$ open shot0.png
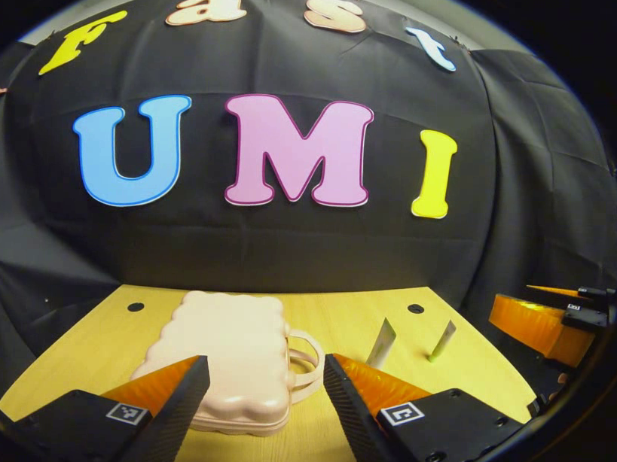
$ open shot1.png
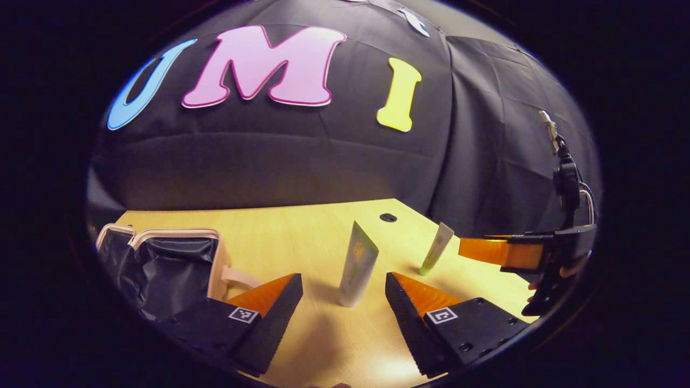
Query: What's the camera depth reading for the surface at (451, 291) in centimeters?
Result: 23.9
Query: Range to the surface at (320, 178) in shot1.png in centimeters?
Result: 48.9
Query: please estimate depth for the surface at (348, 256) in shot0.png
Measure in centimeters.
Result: 68.6
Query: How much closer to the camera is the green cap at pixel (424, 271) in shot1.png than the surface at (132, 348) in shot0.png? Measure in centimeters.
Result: 9.7
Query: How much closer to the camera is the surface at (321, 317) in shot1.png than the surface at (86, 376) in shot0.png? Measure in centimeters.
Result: 5.0
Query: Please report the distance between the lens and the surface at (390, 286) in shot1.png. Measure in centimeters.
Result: 12.4
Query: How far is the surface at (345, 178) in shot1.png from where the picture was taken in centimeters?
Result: 51.6
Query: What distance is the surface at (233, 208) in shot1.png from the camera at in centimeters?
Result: 43.1
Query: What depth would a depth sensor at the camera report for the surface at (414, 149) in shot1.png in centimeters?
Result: 56.9
